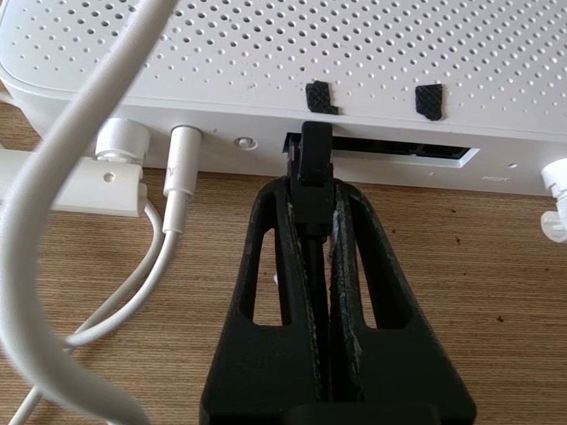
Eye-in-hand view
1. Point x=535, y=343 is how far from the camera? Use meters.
Roughly 0.131 meters.
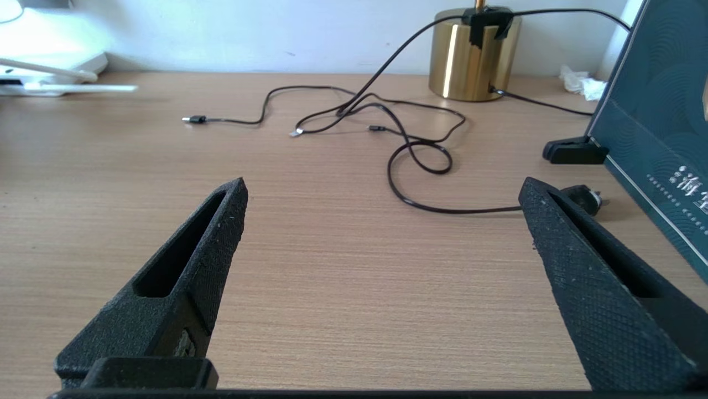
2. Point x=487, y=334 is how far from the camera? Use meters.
Roughly 0.239 meters.
